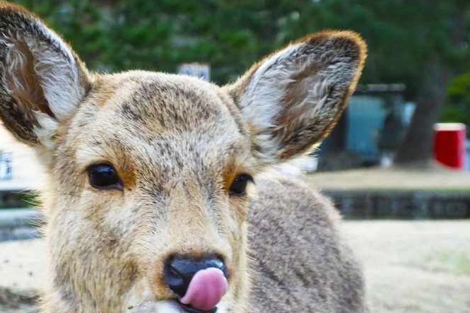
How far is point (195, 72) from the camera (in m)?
9.602
